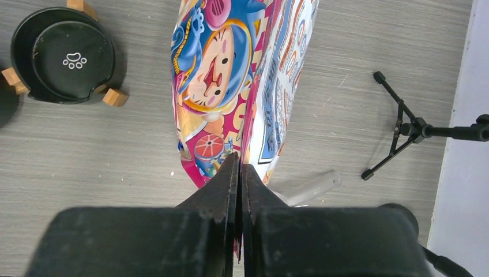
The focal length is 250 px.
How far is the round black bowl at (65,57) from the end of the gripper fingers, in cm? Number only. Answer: 36.0
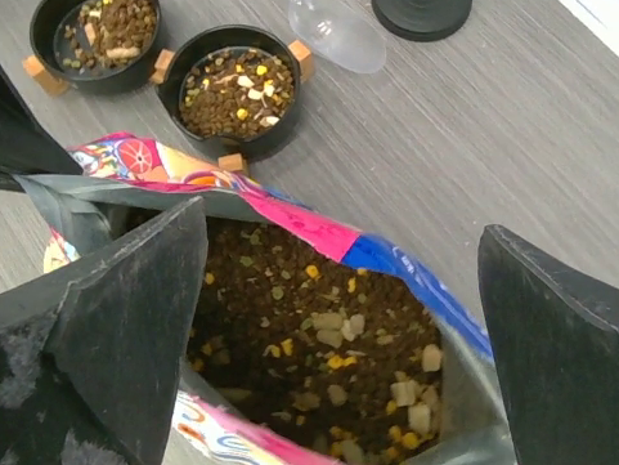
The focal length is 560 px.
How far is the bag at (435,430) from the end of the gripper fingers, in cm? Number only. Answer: 25.6
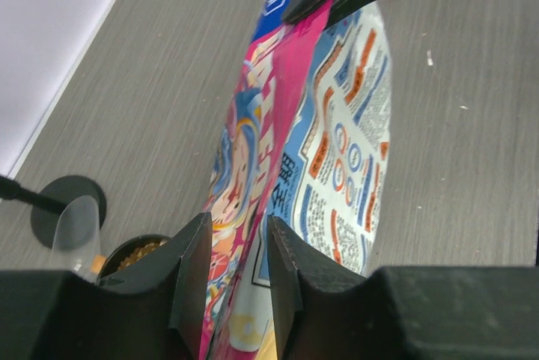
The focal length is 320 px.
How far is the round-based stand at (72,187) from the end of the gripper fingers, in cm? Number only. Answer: 39.9
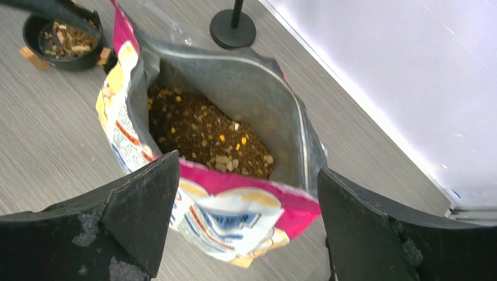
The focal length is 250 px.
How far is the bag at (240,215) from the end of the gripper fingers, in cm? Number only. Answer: 10.1
